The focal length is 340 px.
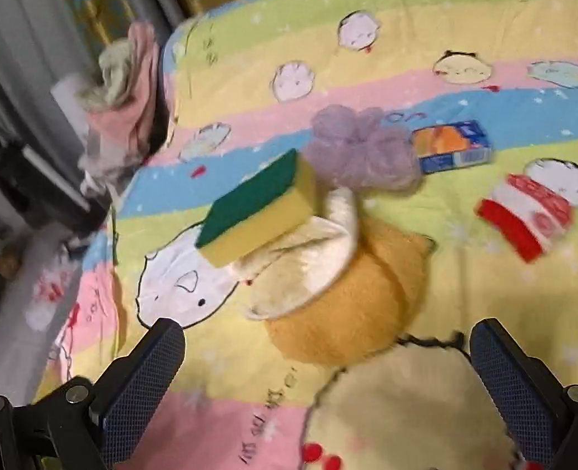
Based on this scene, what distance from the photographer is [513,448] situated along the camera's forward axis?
12.8cm

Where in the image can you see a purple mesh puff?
[359, 152]

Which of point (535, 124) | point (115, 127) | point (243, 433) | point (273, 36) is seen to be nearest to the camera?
point (243, 433)

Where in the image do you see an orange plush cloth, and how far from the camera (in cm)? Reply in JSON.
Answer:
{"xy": [359, 315], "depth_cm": 20.9}

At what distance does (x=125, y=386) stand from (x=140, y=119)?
672 millimetres

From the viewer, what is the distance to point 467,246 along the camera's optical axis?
23.6 cm

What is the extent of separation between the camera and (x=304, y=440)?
189 mm

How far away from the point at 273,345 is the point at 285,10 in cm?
54.0

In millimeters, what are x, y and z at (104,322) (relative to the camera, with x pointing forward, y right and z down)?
(339, -209, 99)

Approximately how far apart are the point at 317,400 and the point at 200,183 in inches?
13.87

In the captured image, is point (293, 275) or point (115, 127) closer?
point (293, 275)

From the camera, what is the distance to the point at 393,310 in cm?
20.4

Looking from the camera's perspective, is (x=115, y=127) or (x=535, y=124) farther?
(x=115, y=127)

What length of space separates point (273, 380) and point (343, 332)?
0.218ft

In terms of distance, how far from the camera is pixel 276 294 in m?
0.24

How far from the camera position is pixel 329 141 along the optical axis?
1.040 feet

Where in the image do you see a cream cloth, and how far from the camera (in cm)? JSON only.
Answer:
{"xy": [308, 263], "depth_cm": 24.5}

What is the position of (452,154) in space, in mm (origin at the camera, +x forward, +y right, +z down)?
(286, 150, -74)

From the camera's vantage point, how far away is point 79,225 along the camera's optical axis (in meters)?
1.26

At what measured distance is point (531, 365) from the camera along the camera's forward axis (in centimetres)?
6.9
